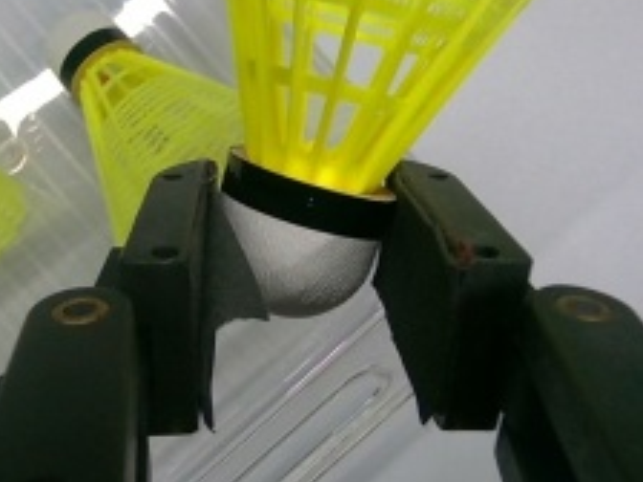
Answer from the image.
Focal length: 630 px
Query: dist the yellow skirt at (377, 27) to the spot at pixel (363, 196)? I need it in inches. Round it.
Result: 1 inch
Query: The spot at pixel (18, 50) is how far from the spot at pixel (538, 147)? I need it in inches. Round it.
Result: 7 inches
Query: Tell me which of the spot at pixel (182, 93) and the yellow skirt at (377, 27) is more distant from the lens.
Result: the spot at pixel (182, 93)
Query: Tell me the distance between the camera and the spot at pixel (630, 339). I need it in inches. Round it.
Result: 3 inches
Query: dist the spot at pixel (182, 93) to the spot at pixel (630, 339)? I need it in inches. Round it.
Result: 5 inches
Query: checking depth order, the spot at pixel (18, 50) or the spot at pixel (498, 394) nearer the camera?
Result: the spot at pixel (498, 394)
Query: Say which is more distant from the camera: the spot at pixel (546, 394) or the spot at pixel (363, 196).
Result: the spot at pixel (363, 196)
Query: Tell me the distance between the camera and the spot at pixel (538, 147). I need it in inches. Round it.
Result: 9 inches
